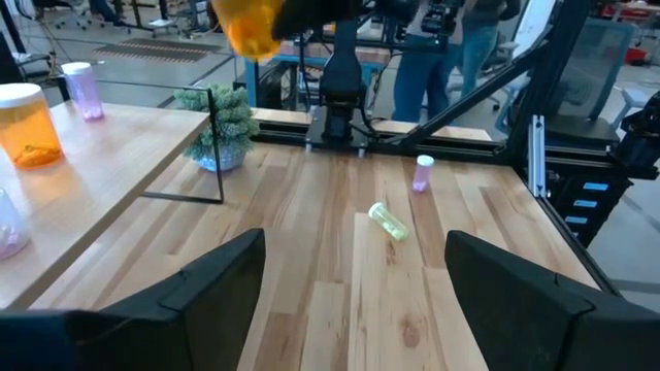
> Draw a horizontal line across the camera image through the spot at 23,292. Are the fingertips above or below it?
above
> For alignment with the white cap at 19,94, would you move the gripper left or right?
left
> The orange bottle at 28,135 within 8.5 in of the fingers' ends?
no
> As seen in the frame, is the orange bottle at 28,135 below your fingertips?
no
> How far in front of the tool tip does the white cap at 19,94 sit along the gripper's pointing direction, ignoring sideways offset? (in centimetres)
roughly 19.7 cm
